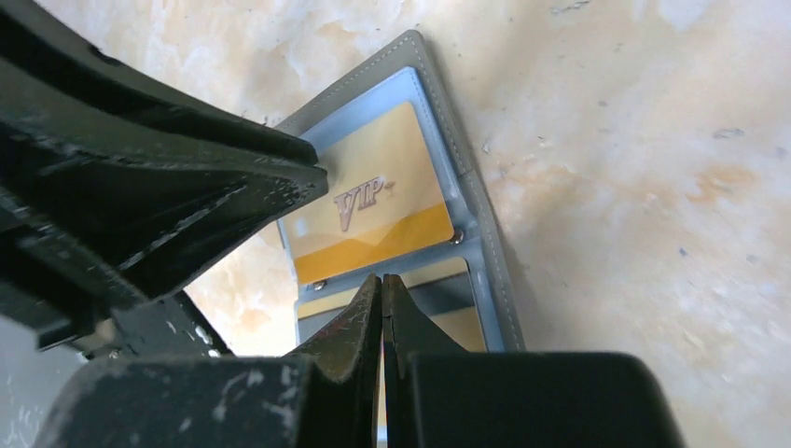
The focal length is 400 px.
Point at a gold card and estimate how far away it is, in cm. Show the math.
Position in the image: (380, 218)
Edge pixels: (339, 141), (377, 261)
Apparent size = sqrt((377 - 339)**2 + (261 - 141)**2) = 126 px
Actual size ~ 5.3 cm
Depth = focal length * actual size / apparent size = 400 * 5.3 / 126 = 16.8 cm
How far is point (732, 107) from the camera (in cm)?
11.5
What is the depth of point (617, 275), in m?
0.133
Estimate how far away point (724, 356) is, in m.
0.121
